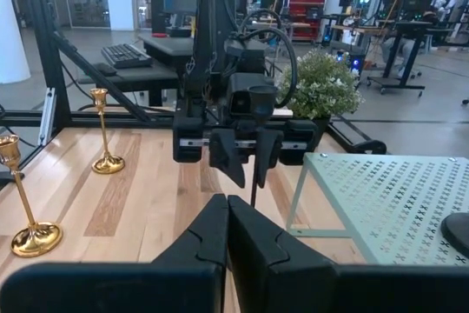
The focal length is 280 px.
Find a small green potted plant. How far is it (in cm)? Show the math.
Position in the image: (326, 96)
Opposite edges: (293, 112), (348, 69)
Apparent size = √((348 - 293)² + (112 - 69)²) = 70 px
True size ≈ 14.0 cm
Distance from the camera = focal length · true size / apparent size = 280 · 14.0 / 70 = 56.0 cm
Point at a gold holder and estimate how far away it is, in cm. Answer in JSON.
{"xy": [36, 239], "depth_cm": 38.8}
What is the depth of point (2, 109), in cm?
76.1
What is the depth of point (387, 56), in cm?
397.3
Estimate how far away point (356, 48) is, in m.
4.056
